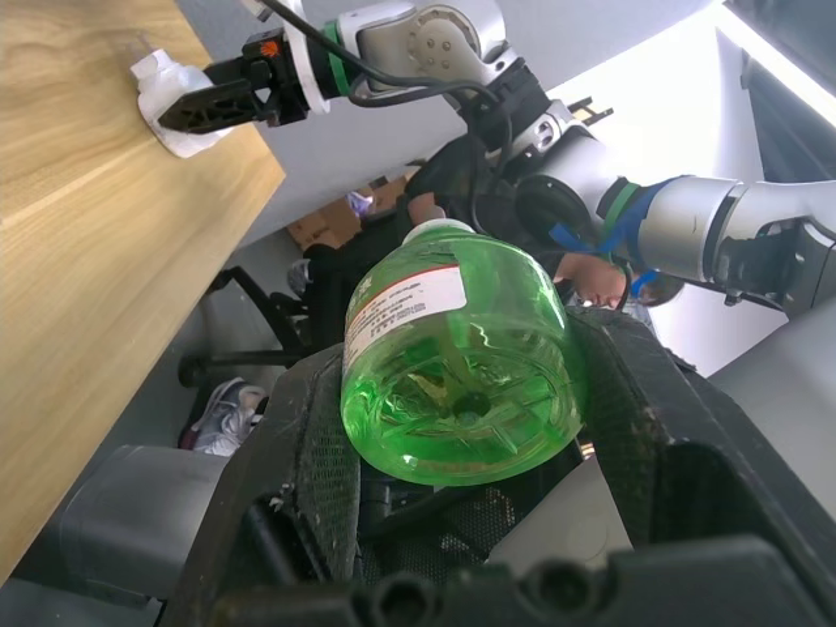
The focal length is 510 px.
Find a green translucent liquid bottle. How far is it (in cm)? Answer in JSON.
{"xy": [465, 382], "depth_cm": 8.6}
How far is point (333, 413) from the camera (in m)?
0.09
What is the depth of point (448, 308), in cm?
8.0
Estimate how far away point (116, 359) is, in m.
0.24
